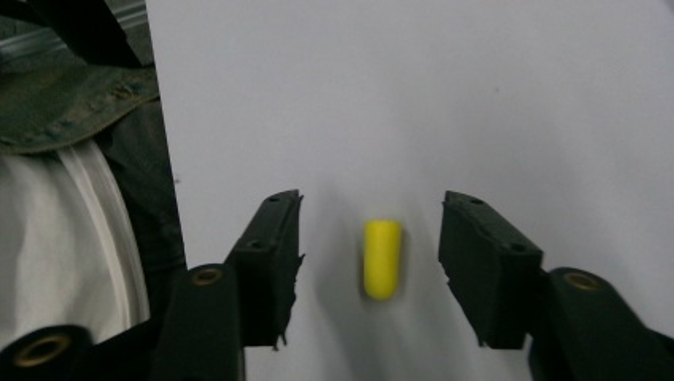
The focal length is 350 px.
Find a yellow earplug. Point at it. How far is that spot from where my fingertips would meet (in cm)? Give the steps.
Where the fingertips would meet: at (363, 210), depth: about 11.2 cm
Yellow earplug: at (382, 229), depth: about 11.1 cm
Ahead = object depth - fingertip depth = 11.1 - 11.2 = -0.1 cm
Right of the fingertips: about 0.6 cm
Down from the fingertips: about 0.6 cm
Total distance = sqrt(ahead^2 + right^2 + down^2) = sqrt((-0.1)^2 + 0.6^2 + 0.6^2) = 0.9 cm
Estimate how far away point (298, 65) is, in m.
0.146
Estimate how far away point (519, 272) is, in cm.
6.5
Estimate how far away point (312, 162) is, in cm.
13.3
